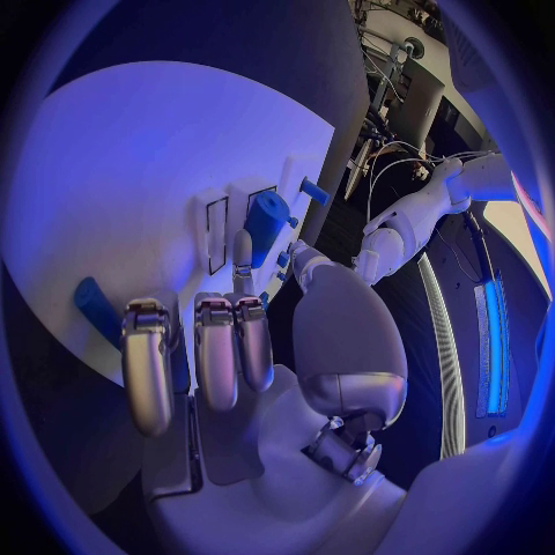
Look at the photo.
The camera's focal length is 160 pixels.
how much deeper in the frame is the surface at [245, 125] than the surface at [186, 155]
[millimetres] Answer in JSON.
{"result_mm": 21}
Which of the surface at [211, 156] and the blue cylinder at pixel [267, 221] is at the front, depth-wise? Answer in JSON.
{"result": "surface at [211, 156]"}
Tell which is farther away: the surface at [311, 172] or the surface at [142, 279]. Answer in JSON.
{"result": "surface at [311, 172]"}
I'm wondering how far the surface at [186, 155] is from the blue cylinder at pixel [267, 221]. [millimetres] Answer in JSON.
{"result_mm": 65}
